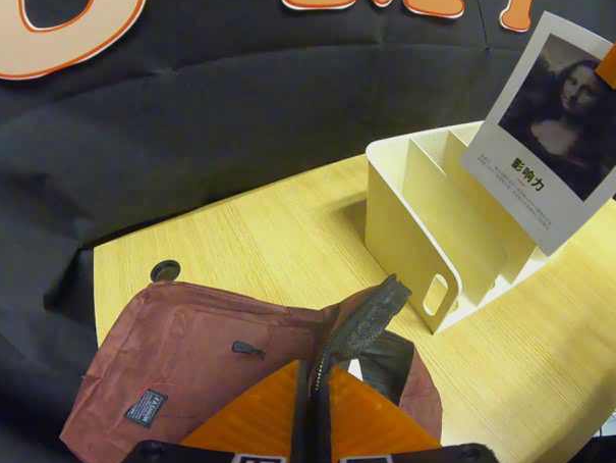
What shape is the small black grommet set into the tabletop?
Round.
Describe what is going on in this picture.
A partly open maroon bag lies on a light wooden table, with orange gripper fingers at its opening. Beside it is a cream divided organizer, and another orange-tipped gripper seems to be holding a book with a portrait of a woman on its cover. Black fabric or sheeting hangs behind the table.
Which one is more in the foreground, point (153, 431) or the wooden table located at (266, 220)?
point (153, 431)
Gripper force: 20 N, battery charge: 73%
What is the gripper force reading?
20 N.
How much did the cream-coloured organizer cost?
The photo can't tell me that.
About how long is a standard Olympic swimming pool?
An Olympic swimming pool is 50 metres long.
